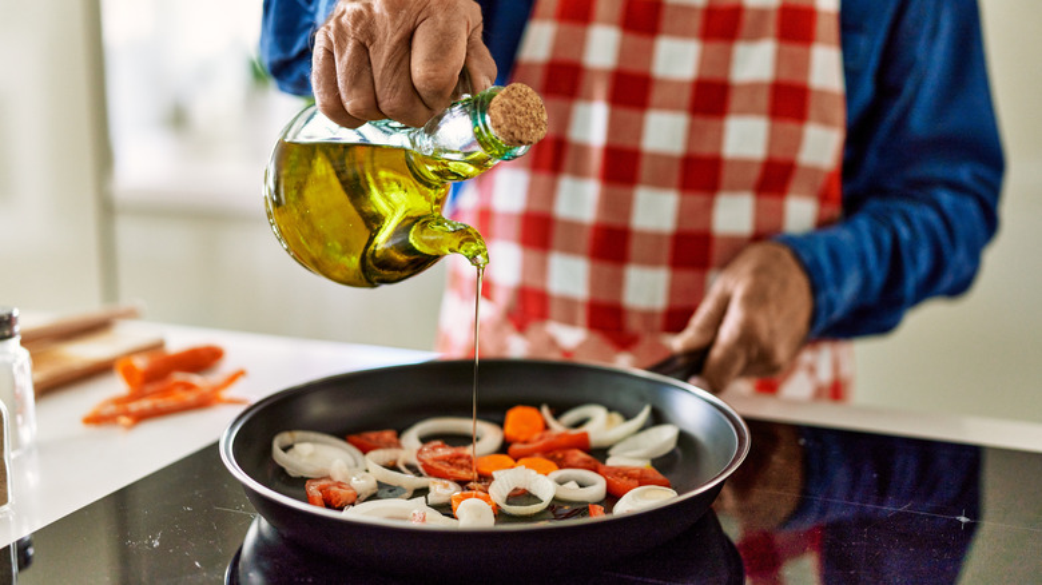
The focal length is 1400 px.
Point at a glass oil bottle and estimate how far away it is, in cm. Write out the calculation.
Pixel: (390, 186)
Endpoints: (275, 234), (545, 122)
Apparent size = √((545 − 275)² + (234 − 122)²) = 292 px
Physical size ≈ 15.0 cm
Distance = focal length × physical size ÷ apparent size = 1400 × 15.0 ÷ 292 = 71.9 cm
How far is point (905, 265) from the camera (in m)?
1.032
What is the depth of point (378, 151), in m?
0.720
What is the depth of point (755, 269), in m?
0.967
